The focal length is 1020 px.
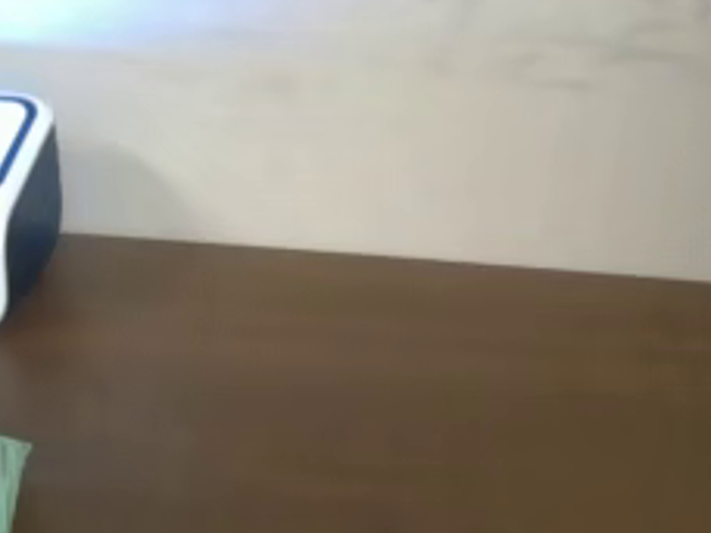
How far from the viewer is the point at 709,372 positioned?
0.510 m

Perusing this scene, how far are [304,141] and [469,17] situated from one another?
4.71 inches

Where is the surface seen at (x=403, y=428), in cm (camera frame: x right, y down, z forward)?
(2.2, 7.4, 45.3)

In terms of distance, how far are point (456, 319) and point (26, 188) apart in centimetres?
23.4

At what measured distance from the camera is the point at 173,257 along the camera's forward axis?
616 mm

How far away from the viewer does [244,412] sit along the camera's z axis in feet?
1.508

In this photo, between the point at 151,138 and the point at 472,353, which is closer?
the point at 472,353

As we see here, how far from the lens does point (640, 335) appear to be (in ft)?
1.801

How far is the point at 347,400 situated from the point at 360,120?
19.7 centimetres

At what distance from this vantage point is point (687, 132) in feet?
1.921

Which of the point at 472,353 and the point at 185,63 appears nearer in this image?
the point at 472,353

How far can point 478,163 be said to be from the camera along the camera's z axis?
1.990ft

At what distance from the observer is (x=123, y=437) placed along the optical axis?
0.438m

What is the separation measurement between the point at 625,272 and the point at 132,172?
30.7 cm

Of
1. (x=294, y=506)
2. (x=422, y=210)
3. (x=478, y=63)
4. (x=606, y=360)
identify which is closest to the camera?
(x=294, y=506)

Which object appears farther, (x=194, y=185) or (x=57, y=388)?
(x=194, y=185)

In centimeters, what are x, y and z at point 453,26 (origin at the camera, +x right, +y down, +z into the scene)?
(5.6, -13.2, 57.8)

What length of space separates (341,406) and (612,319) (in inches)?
7.21

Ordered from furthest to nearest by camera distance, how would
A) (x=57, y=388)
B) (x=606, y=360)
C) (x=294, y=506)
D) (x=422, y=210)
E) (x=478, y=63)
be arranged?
(x=422, y=210) > (x=478, y=63) > (x=606, y=360) > (x=57, y=388) > (x=294, y=506)

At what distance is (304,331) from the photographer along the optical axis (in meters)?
0.537

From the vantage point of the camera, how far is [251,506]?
0.396 meters

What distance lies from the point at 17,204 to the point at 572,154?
30.7 cm

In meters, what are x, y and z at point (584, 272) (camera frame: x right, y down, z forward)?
(0.143, 0.004, 0.623)
